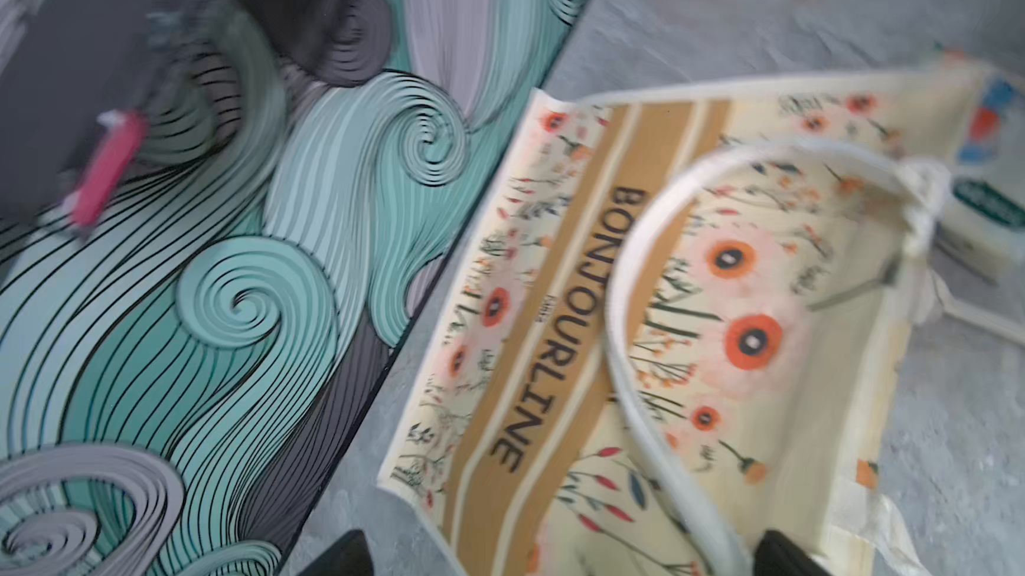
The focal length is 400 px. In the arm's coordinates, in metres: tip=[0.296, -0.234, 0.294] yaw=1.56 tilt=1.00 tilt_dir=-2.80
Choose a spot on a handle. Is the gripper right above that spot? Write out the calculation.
Handle: at (616, 336)
Where the gripper would land: (674, 530)
Offset right in the picture ≈ -0.027 m
Offset up in the picture ≈ 0.100 m
Picture right, in the arm's axes = (cos(yaw), sin(yaw)) = (cos(1.56), sin(1.56)) = (0.011, 1.000)
Picture up, in the arm's axes = (-sin(yaw), cos(yaw)) = (-1.000, 0.011)
Move = offset right × picture right + offset up × picture up = -0.027 × (0.011, 1.000) + 0.100 × (-1.000, 0.011) = (-0.100, -0.026) m
Target = tip + move = (0.296, -0.234) + (-0.100, -0.026) = (0.196, -0.260) m
Length of the move = √((-0.100)² + (-0.026)²) = 0.103 m
Lined up (within 0.02 m)? 0.103 ≥ 0.02, so no
